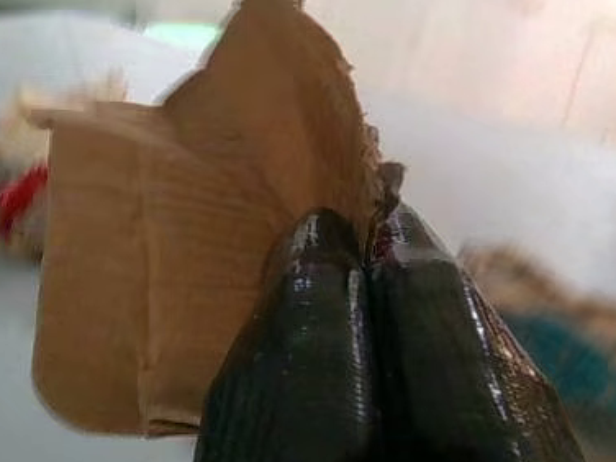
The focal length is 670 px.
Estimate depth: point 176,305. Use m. approximately 0.123 metres
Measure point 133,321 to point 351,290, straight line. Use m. approximately 0.061 metres
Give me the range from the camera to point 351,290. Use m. approximately 0.072 metres
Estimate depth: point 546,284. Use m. approximately 0.282 metres
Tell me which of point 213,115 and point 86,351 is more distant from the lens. point 213,115
